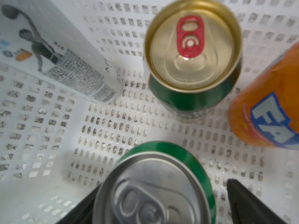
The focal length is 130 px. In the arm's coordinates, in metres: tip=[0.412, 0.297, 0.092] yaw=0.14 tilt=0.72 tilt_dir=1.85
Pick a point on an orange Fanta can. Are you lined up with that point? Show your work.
Orange Fanta can: at (277, 112)
Spot straight below the gripper: (173, 173)
Gap right in the image ≈ 0.070 m
Gap up in the image ≈ 0.048 m
Image right, in the arm's axes = (cos(yaw), sin(yaw)) = (cos(0.14), sin(0.14)) = (0.990, 0.140)
Image up, in the arm's axes = (-sin(yaw), cos(yaw)) = (-0.140, 0.990)
Move = gap right × image right + gap up × image up = 0.070 × (0.990, 0.140) + 0.048 × (-0.140, 0.990) = (0.063, 0.057) m
Target = tip + move = (0.412, 0.297) + (0.063, 0.057) = (0.475, 0.354) m
Distance to move = √(0.063² + 0.057²) = 0.085 m
Lined up (within 0.02 m)? 0.085 ≥ 0.02, so no
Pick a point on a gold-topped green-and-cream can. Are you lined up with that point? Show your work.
Gold-topped green-and-cream can: at (192, 44)
Spot straight below the gripper: (173, 173)
Gap right in the image ≈ 0.019 m
Gap up in the image ≈ 0.075 m
Image right, in the arm's axes = (cos(yaw), sin(yaw)) = (cos(0.14), sin(0.14)) = (0.990, 0.140)
Image up, in the arm's axes = (-sin(yaw), cos(yaw)) = (-0.140, 0.990)
Move = gap right × image right + gap up × image up = 0.019 × (0.990, 0.140) + 0.075 × (-0.140, 0.990) = (0.008, 0.077) m
Target = tip + move = (0.412, 0.297) + (0.008, 0.077) = (0.420, 0.374) m
Distance to move = √(0.008² + 0.077²) = 0.077 m
Lined up (within 0.02 m)? 0.077 ≥ 0.02, so no
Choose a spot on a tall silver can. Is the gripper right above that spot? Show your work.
Tall silver can: at (50, 54)
Spot straight below the gripper: (173, 173)
Gap right in the image ≈ -0.078 m
Gap up in the image ≈ 0.086 m
Image right, in the arm's axes = (cos(yaw), sin(yaw)) = (cos(0.14), sin(0.14)) = (0.990, 0.140)
Image up, in the arm's axes = (-sin(yaw), cos(yaw)) = (-0.140, 0.990)
Move = gap right × image right + gap up × image up = -0.078 × (0.990, 0.140) + 0.086 × (-0.140, 0.990) = (-0.089, 0.074) m
Target = tip + move = (0.412, 0.297) + (-0.089, 0.074) = (0.323, 0.371) m
Distance to move = √((-0.089)² + 0.074²) = 0.116 m
Lined up (within 0.02 m)? 0.116 ≥ 0.02, so no
